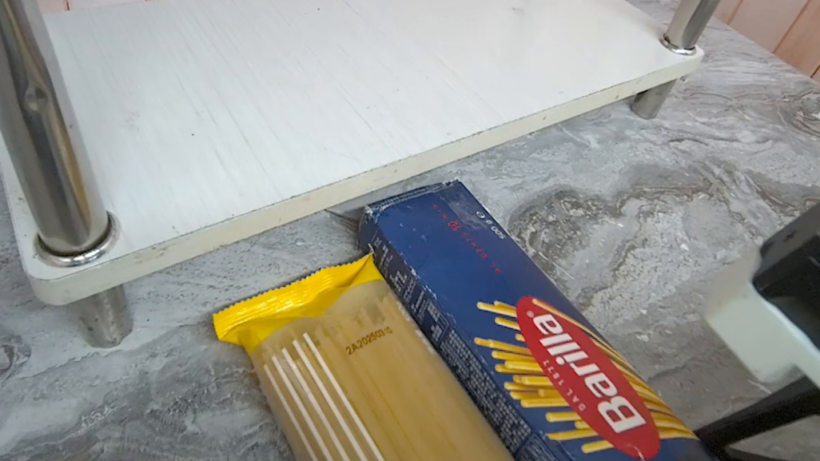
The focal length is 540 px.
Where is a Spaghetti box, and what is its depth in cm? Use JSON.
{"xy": [596, 439], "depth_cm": 23.1}
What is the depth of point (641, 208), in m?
0.40
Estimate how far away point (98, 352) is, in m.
0.26
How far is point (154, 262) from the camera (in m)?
0.23
